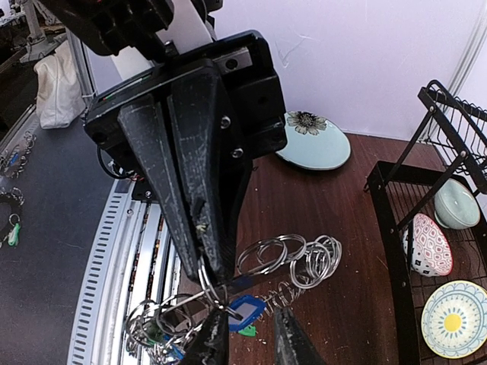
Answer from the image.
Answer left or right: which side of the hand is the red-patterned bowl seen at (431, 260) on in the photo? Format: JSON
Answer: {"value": "right"}
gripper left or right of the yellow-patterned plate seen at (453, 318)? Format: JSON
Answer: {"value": "left"}
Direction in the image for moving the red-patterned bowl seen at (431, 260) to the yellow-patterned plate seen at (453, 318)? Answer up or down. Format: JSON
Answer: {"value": "down"}
